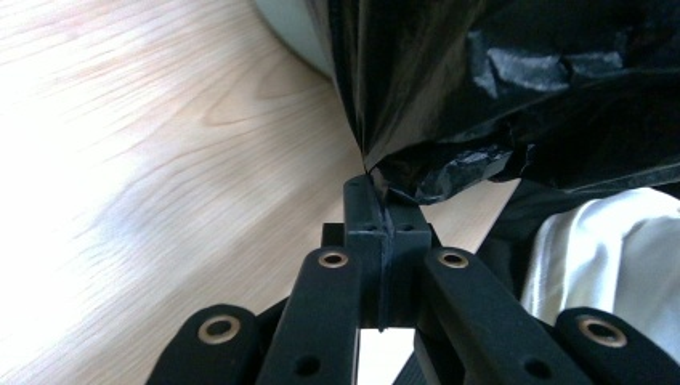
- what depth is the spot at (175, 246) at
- about 0.124 m
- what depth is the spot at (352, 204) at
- about 0.094 m
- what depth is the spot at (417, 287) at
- about 0.082 m
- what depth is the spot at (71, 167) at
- about 0.121 m
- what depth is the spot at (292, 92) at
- about 0.172 m
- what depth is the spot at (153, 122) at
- about 0.139 m
